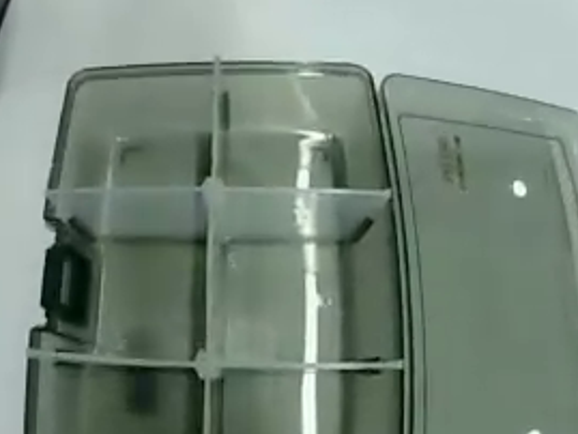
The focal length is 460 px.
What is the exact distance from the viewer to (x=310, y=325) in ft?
0.573

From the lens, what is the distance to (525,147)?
0.185 meters

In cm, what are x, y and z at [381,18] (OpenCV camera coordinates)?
(5.5, -11.1, 23.7)

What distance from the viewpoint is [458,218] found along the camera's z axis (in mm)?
167

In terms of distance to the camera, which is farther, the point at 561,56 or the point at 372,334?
the point at 561,56

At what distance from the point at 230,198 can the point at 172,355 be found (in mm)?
69

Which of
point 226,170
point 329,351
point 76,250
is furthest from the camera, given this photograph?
point 226,170

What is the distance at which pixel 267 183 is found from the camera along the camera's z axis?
19.1cm

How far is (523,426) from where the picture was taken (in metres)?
0.144

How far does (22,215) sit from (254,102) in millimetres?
115

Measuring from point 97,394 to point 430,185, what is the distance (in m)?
0.152

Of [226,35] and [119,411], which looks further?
[226,35]

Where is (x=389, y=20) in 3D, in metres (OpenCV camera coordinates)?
(0.060, -0.110, 0.237)

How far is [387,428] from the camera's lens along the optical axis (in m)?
0.136

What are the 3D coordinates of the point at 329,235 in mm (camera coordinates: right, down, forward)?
(16, 7, 179)

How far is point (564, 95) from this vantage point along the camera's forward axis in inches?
9.23

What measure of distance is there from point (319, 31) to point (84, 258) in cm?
16.4

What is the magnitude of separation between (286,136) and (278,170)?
1.7 cm

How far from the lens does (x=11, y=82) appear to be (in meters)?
0.205

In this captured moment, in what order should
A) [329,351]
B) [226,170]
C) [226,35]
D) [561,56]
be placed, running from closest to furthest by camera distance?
[329,351]
[226,170]
[226,35]
[561,56]

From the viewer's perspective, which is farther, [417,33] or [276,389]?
[417,33]

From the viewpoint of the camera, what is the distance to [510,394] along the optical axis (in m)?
0.148

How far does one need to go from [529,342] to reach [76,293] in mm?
172
